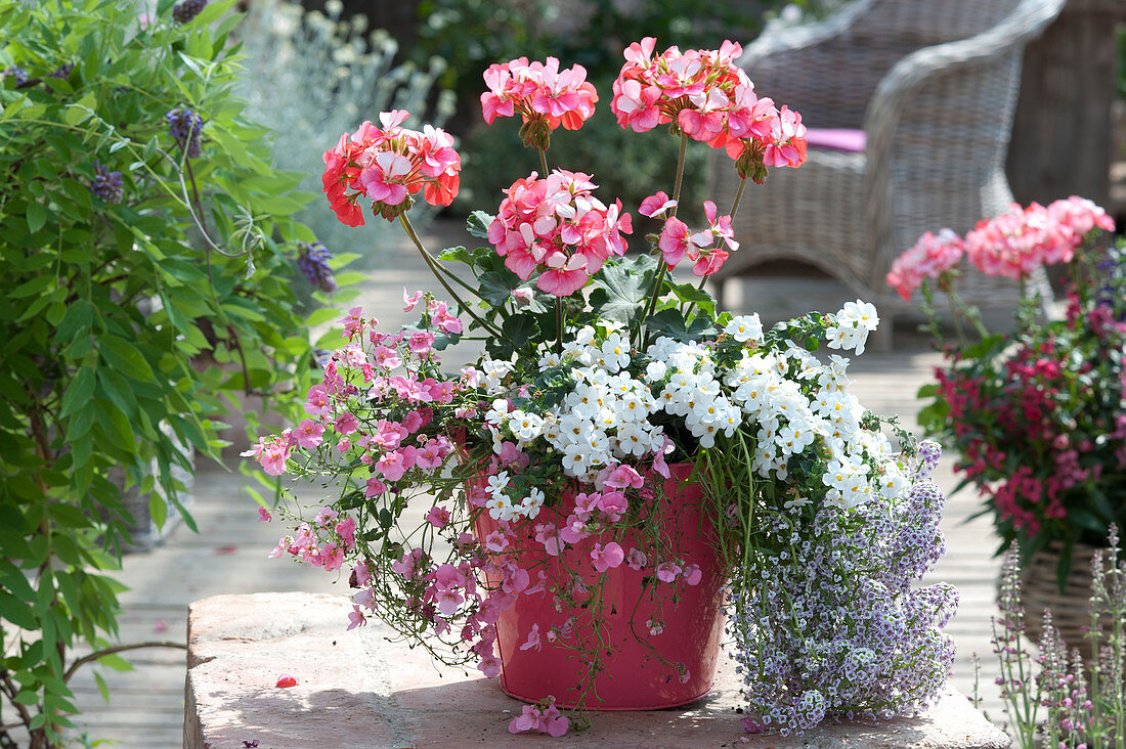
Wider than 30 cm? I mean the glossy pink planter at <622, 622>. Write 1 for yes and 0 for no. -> 0
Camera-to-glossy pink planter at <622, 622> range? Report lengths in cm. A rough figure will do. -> 183 cm
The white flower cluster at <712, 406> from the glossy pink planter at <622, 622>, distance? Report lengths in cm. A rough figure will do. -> 24 cm
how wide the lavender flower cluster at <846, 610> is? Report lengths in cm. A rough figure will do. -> 22 cm
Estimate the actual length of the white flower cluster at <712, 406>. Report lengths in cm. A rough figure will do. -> 36 cm
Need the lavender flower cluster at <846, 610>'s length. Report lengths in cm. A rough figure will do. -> 31 cm
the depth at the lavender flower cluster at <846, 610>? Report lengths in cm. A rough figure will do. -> 181 cm
